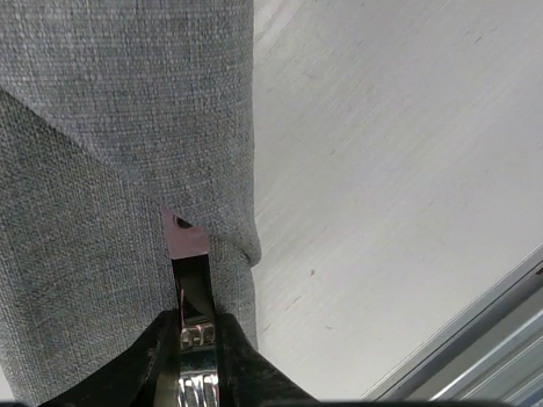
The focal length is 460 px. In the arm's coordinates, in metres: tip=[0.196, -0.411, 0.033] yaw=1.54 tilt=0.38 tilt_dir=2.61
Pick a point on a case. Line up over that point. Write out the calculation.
Case: at (73, 159)
Spot straight below the gripper: (196, 313)
Error right in the picture ~ -0.032 m
Error up in the picture ~ 0.054 m
Picture right, in the arm's axes = (cos(yaw), sin(yaw)) = (cos(1.54), sin(1.54)) = (0.031, 1.000)
Picture up, in the arm's axes = (-sin(yaw), cos(yaw)) = (-1.000, 0.031)
Move = error right * picture right + error up * picture up = -0.032 * (0.031, 1.000) + 0.054 * (-1.000, 0.031) = (-0.055, -0.030) m
Target = tip + move = (0.196, -0.411) + (-0.055, -0.030) = (0.141, -0.441) m
Length of the move = sqrt((-0.055)**2 + (-0.030)**2) = 0.063 m
Lined up before moving (within 0.02 m)? 0.063 >= 0.02, so no
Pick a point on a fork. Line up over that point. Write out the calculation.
Fork: at (188, 269)
Spot straight below the gripper: (196, 313)
Error right in the picture ~ -0.003 m
Error up in the picture ~ 0.017 m
Picture right, in the arm's axes = (cos(yaw), sin(yaw)) = (cos(1.54), sin(1.54)) = (0.031, 1.000)
Picture up, in the arm's axes = (-sin(yaw), cos(yaw)) = (-1.000, 0.031)
Move = error right * picture right + error up * picture up = -0.003 * (0.031, 1.000) + 0.017 * (-1.000, 0.031) = (-0.017, -0.002) m
Target = tip + move = (0.196, -0.411) + (-0.017, -0.002) = (0.179, -0.413) m
Length of the move = sqrt((-0.017)**2 + (-0.002)**2) = 0.017 m
Lined up before moving (within 0.02 m)? 0.017 < 0.02, so yes
